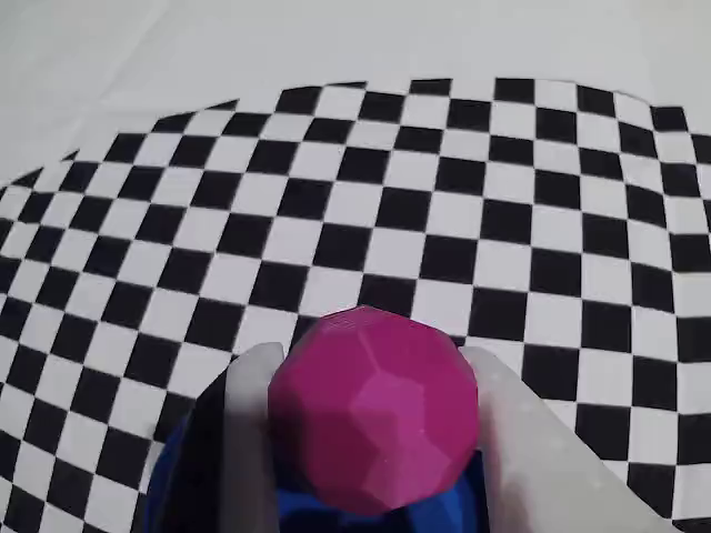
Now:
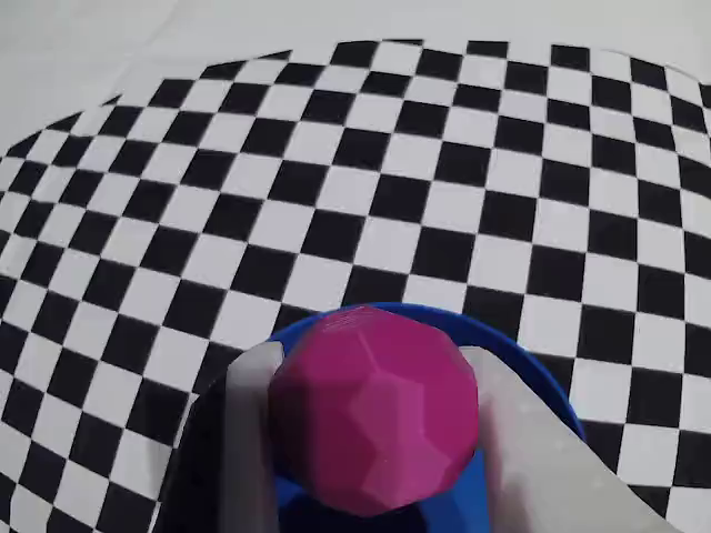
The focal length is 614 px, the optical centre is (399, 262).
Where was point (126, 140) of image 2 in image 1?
[84, 196]
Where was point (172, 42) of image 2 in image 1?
[126, 95]
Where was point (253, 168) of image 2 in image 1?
[203, 220]
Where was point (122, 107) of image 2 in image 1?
[80, 162]
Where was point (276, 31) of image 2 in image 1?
[223, 80]
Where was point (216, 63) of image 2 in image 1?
[167, 116]
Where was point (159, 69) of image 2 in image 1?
[114, 123]
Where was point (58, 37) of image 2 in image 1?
[20, 90]
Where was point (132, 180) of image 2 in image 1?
[92, 235]
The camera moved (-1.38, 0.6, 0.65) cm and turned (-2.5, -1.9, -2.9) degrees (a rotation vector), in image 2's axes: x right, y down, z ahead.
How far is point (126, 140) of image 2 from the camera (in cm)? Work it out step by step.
In image 1: (84, 196)
Lens distortion: too large to triangulate
Estimated depth: about 25.2 cm
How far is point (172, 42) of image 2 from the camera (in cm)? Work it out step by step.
In image 1: (126, 95)
Lens distortion: too large to triangulate
Estimated depth: about 28.8 cm
